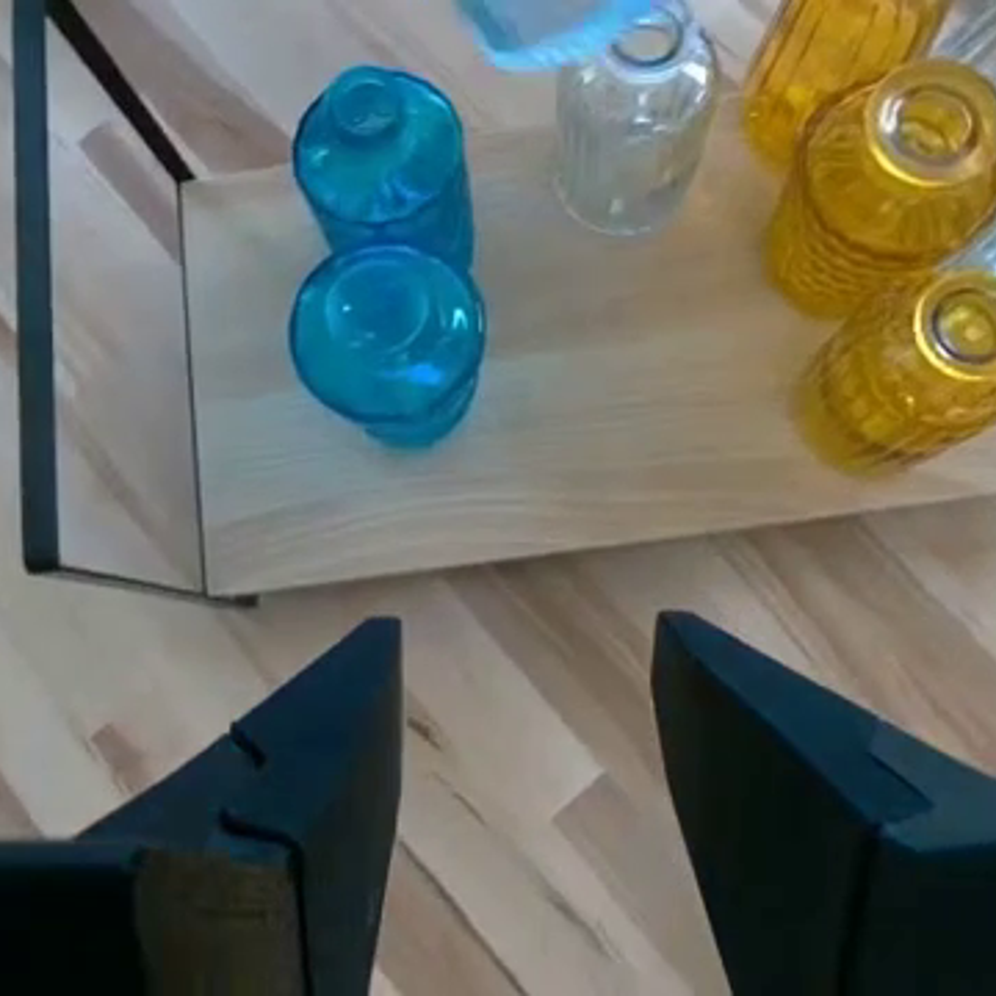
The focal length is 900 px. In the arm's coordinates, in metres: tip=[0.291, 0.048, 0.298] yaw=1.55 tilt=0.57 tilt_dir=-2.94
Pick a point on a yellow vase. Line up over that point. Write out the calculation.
Yellow vase: at (917, 374)
Going straight down, the gripper lands at: (567, 671)
Error right in the image ≈ 0.117 m
Error up in the image ≈ 0.093 m
Image right, in the arm's axes = (cos(yaw), sin(yaw)) = (cos(1.55), sin(1.55)) = (0.021, 1.000)
Image up, in the arm's axes = (-sin(yaw), cos(yaw)) = (-1.000, 0.021)
Move = error right · image right + error up · image up = 0.117 · (0.021, 1.000) + 0.093 · (-1.000, 0.021) = (-0.091, 0.119) m
Target = tip + move = (0.291, 0.048) + (-0.091, 0.119) = (0.200, 0.167) m
Length of the move = √((-0.091)² + 0.119²) = 0.150 m
Lined up before moving (within 0.02 m)? 0.150 ≥ 0.02, so no
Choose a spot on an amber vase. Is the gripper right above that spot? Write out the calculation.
Amber vase: at (836, 42)
Going straight down, the gripper lands at: (567, 671)
Error right in the image ≈ 0.106 m
Error up in the image ≈ 0.227 m
Image right, in the arm's axes = (cos(yaw), sin(yaw)) = (cos(1.55), sin(1.55)) = (0.021, 1.000)
Image up, in the arm's axes = (-sin(yaw), cos(yaw)) = (-1.000, 0.021)
Move = error right · image right + error up · image up = 0.106 · (0.021, 1.000) + 0.227 · (-1.000, 0.021) = (-0.225, 0.111) m
Target = tip + move = (0.291, 0.048) + (-0.225, 0.111) = (0.066, 0.159) m
Length of the move = √((-0.225)² + 0.111²) = 0.251 m
Lined up (within 0.02 m)? 0.251 ≥ 0.02, so no
